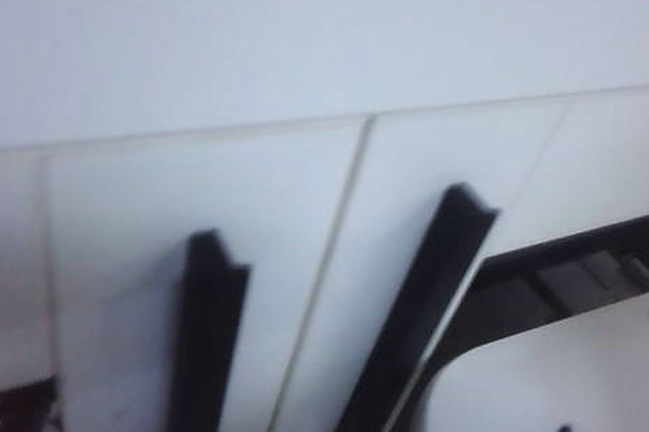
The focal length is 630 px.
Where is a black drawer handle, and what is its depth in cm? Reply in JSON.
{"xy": [462, 222], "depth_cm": 17.5}
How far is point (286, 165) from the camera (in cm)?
13.7
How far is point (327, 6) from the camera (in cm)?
11.4
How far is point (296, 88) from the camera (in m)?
0.124
